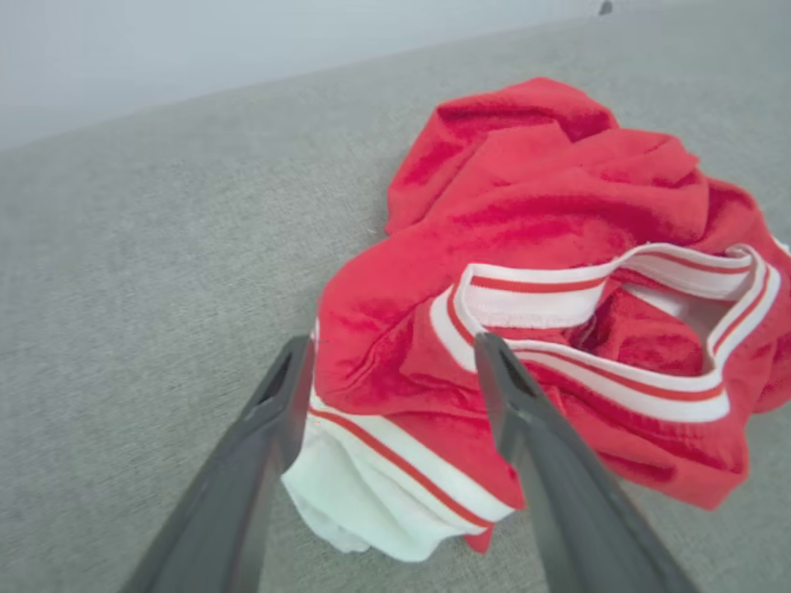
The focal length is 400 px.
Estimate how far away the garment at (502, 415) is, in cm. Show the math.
Real span ≈ 20.5 cm
Edge pixels: (396, 556), (697, 158)
Span in the image = √((697 − 396)² + (556 − 158)²) = 499 px
Distance from the camera = focal length × real span ÷ span in the image = 400 × 20.5 ÷ 499 = 16.4 cm
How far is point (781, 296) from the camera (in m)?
0.170
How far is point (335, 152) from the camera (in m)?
0.267
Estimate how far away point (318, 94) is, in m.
0.302
